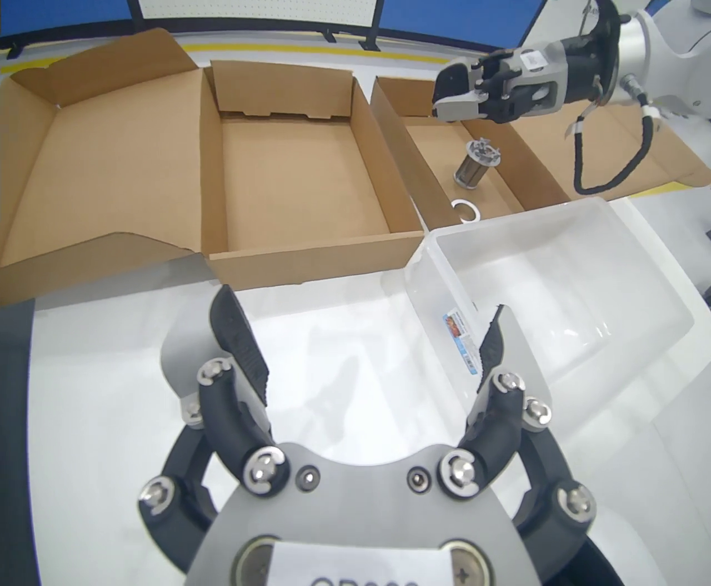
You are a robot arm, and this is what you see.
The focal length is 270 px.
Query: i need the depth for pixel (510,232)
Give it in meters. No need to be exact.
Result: ~0.31 m
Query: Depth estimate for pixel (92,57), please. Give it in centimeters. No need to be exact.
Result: ~27 cm
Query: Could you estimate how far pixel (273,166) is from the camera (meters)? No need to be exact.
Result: ~0.36 m
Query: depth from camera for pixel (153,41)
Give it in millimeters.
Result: ~282 mm
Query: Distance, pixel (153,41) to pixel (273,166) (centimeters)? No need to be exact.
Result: ~19 cm
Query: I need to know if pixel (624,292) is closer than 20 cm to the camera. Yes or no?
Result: No
